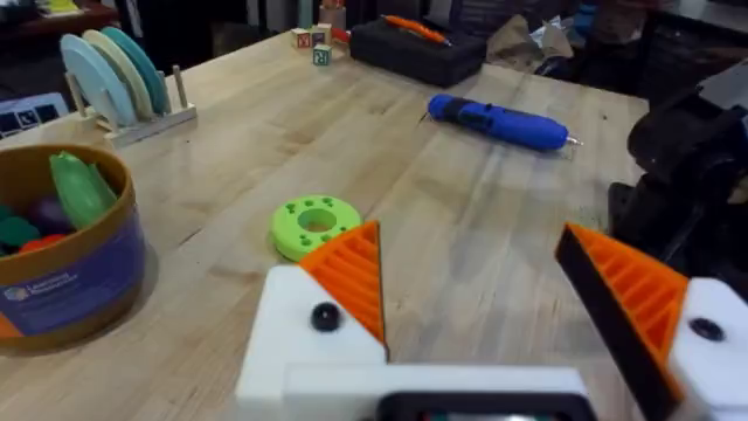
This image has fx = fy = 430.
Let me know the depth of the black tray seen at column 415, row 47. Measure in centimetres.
Approximately 76.7 centimetres.

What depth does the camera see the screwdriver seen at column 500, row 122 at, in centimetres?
Approximately 61.7 centimetres.

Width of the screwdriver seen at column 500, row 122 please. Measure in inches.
Approximately 1.8 inches.

